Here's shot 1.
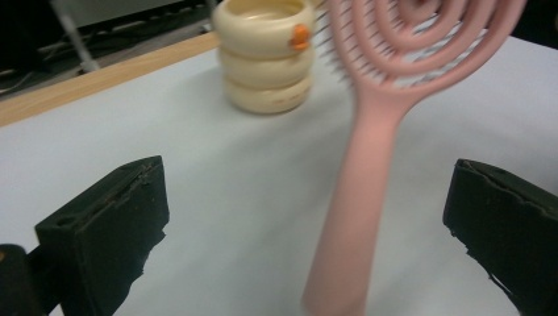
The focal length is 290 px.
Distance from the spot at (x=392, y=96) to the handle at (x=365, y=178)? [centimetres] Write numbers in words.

Four centimetres

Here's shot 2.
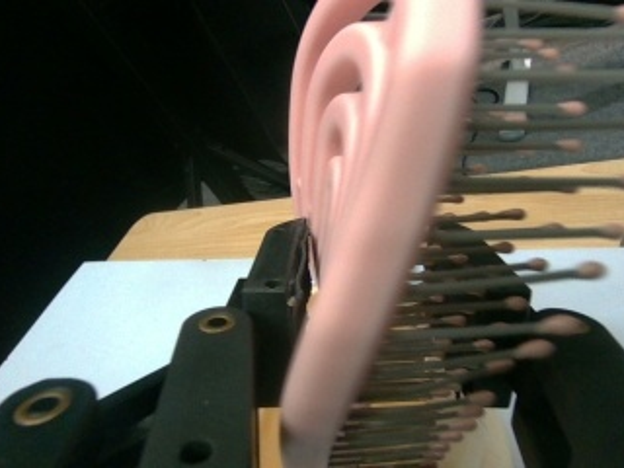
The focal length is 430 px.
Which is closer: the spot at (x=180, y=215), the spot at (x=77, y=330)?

The spot at (x=77, y=330)

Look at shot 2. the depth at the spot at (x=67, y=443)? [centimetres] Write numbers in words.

Five centimetres

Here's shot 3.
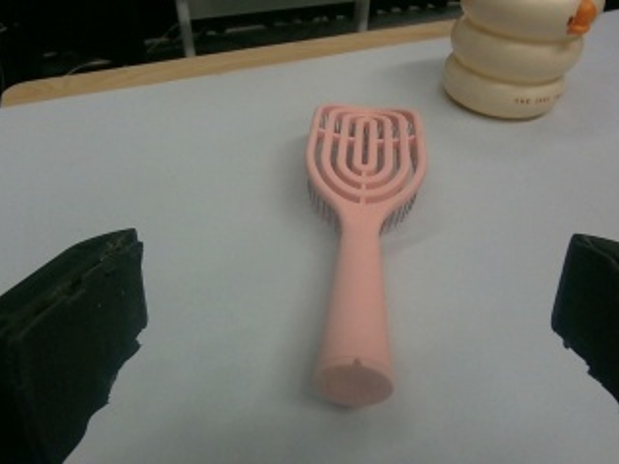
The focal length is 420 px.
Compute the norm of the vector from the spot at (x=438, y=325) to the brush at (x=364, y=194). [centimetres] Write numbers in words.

Eight centimetres

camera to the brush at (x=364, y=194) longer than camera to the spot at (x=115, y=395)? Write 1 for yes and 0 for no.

1

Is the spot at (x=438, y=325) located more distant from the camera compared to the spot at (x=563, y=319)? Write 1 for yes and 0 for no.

1

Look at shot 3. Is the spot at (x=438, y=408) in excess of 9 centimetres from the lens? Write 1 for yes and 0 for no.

1

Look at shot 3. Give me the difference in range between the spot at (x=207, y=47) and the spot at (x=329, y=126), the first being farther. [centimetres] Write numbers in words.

One hundred sixty-eight centimetres

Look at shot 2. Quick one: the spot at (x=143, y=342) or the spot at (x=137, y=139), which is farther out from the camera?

The spot at (x=137, y=139)

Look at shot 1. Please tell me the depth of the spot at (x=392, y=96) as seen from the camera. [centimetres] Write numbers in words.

Twelve centimetres

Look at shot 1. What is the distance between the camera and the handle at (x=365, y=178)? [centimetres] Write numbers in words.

Twelve centimetres

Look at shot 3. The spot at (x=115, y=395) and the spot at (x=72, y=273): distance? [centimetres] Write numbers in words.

Fourteen centimetres

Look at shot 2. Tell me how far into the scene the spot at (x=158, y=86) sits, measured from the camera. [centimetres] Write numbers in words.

One hundred twenty-eight centimetres

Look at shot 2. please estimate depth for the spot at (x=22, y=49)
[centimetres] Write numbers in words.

One hundred seven centimetres

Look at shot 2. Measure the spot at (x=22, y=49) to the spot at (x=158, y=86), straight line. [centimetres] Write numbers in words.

Thirty-four centimetres

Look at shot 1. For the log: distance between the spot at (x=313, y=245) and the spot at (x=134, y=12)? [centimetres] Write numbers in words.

One hundred eighty-one centimetres

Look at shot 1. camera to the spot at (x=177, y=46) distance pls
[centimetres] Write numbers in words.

Forty-seven centimetres

